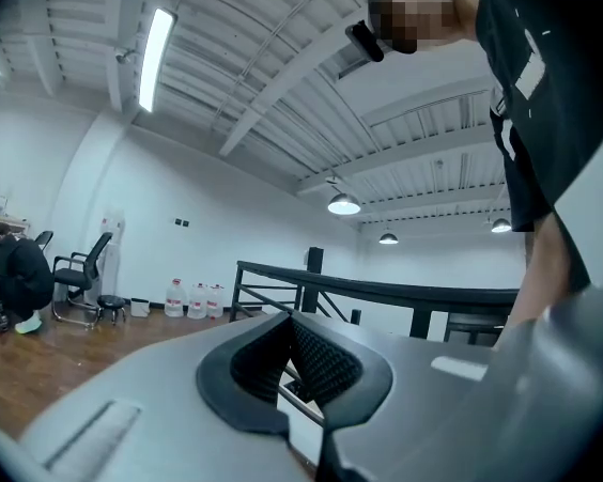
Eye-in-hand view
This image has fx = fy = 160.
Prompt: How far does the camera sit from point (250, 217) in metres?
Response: 2.74 metres

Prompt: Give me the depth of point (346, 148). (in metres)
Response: 2.28 metres

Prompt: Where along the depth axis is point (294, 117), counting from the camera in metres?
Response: 1.77 metres

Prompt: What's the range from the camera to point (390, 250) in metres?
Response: 4.85 metres

